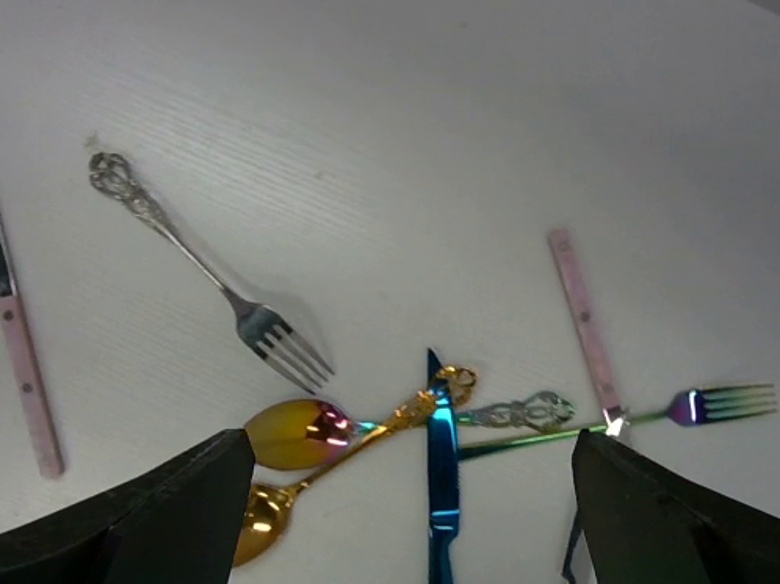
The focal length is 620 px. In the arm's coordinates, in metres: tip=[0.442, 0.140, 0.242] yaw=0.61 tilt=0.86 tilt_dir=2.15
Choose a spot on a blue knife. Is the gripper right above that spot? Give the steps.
Blue knife: pixel (442, 533)
Spot straight below the gripper: (401, 394)
Offset right in the image ≈ 0.024 m
Offset up in the image ≈ -0.088 m
Image right, in the arm's axes = (cos(yaw), sin(yaw)) = (cos(0.61), sin(0.61)) = (0.820, 0.573)
Image up, in the arm's axes = (-sin(yaw), cos(yaw)) = (-0.573, 0.820)
Move = offset right * image right + offset up * image up = 0.024 * (0.820, 0.573) + (-0.088) * (-0.573, 0.820) = (0.070, -0.058) m
Goal = tip + move = (0.442, 0.140) + (0.070, -0.058) = (0.512, 0.082) m
Length of the move = sqrt(0.070^2 + (-0.058)^2) = 0.091 m
Lined up (within 0.02 m)? 0.091 >= 0.02, so no
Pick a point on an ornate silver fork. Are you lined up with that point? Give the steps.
Ornate silver fork: pixel (256, 321)
Spot straight below the gripper: (401, 394)
Offset right in the image ≈ -0.087 m
Offset up in the image ≈ 0.045 m
Image right, in the arm's axes = (cos(yaw), sin(yaw)) = (cos(0.61), sin(0.61)) = (0.820, 0.573)
Image up, in the arm's axes = (-sin(yaw), cos(yaw)) = (-0.573, 0.820)
Move = offset right * image right + offset up * image up = -0.087 * (0.820, 0.573) + 0.045 * (-0.573, 0.820) = (-0.097, -0.013) m
Goal = tip + move = (0.442, 0.140) + (-0.097, -0.013) = (0.345, 0.127) m
Length of the move = sqrt((-0.097)^2 + (-0.013)^2) = 0.098 m
Lined up (within 0.02 m)? 0.098 >= 0.02, so no
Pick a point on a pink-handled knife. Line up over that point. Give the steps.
Pink-handled knife: pixel (3, 290)
Spot straight below the gripper: (401, 394)
Offset right in the image ≈ -0.247 m
Offset up in the image ≈ 0.067 m
Image right, in the arm's axes = (cos(yaw), sin(yaw)) = (cos(0.61), sin(0.61)) = (0.820, 0.573)
Image up, in the arm's axes = (-sin(yaw), cos(yaw)) = (-0.573, 0.820)
Move = offset right * image right + offset up * image up = -0.247 * (0.820, 0.573) + 0.067 * (-0.573, 0.820) = (-0.241, -0.087) m
Goal = tip + move = (0.442, 0.140) + (-0.241, -0.087) = (0.201, 0.053) m
Length of the move = sqrt((-0.241)^2 + (-0.087)^2) = 0.256 m
Lined up to begin with (within 0.02 m)? 0.256 >= 0.02, so no
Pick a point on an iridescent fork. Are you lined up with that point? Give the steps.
Iridescent fork: pixel (719, 403)
Spot straight below the gripper: (401, 394)
Offset right in the image ≈ 0.200 m
Offset up in the image ≈ -0.008 m
Image right, in the arm's axes = (cos(yaw), sin(yaw)) = (cos(0.61), sin(0.61)) = (0.820, 0.573)
Image up, in the arm's axes = (-sin(yaw), cos(yaw)) = (-0.573, 0.820)
Move = offset right * image right + offset up * image up = 0.200 * (0.820, 0.573) + (-0.008) * (-0.573, 0.820) = (0.169, 0.108) m
Goal = tip + move = (0.442, 0.140) + (0.169, 0.108) = (0.611, 0.248) m
Length of the move = sqrt(0.169^2 + 0.108^2) = 0.201 m
Lined up (within 0.02 m)? 0.201 >= 0.02, so no
